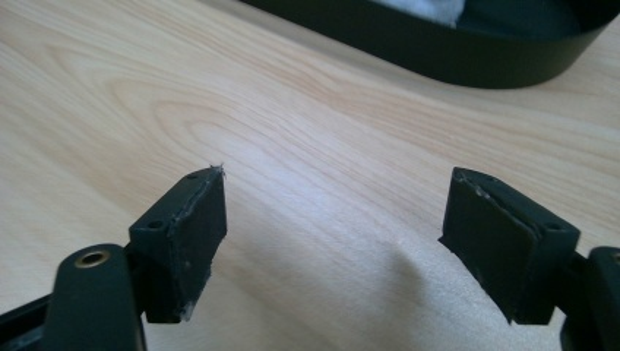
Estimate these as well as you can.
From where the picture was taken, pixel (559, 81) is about 17 cm away.
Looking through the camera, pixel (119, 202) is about 12 cm away.
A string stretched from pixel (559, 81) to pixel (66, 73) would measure 26 cm.
